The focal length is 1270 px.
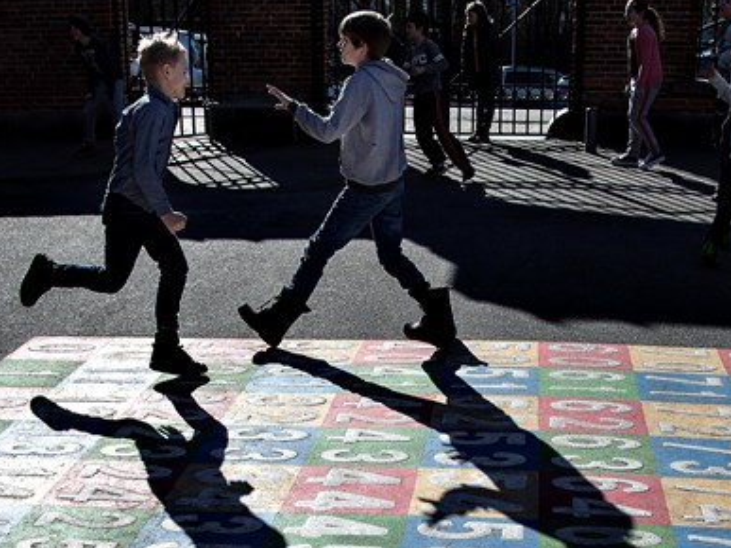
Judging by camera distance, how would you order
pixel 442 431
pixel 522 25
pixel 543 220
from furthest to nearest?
pixel 522 25 > pixel 543 220 > pixel 442 431

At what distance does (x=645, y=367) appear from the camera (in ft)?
22.8

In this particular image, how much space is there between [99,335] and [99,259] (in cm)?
235

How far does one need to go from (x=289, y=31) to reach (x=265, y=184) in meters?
4.28

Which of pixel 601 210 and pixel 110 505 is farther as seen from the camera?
pixel 601 210

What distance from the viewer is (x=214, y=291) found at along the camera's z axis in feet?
28.7

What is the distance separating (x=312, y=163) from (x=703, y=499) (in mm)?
10775

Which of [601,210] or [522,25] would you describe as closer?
[601,210]

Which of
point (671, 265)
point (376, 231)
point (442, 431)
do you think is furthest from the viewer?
point (671, 265)

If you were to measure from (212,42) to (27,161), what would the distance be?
344 centimetres

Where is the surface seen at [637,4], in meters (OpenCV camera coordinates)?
(2.97, -2.94, 14.06)

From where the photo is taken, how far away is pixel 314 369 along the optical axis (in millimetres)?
6886

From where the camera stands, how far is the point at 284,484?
5.20 metres

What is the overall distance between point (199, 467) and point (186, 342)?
84.5 inches

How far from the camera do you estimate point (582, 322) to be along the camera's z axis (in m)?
7.98

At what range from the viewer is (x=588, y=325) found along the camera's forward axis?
7.89m

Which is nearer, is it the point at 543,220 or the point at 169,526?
the point at 169,526

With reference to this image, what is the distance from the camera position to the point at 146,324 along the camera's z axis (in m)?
7.89

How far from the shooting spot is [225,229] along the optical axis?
11.1 meters

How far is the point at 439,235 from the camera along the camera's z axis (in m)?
10.7

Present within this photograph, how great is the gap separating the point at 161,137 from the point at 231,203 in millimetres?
6266

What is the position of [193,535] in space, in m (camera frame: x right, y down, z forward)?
(-0.64, 0.98, 4.71)

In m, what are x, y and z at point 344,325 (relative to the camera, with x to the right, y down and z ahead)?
(-0.13, 0.32, 7.86)
